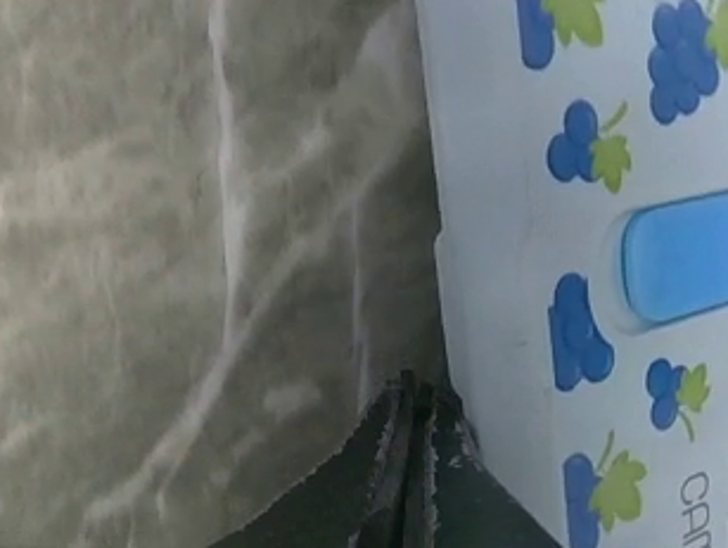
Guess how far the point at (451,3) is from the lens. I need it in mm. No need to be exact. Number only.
126
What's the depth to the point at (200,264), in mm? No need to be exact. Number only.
141
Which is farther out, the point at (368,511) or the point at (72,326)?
point at (72,326)
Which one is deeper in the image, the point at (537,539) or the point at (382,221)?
point at (382,221)
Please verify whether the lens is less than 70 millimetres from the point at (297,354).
no
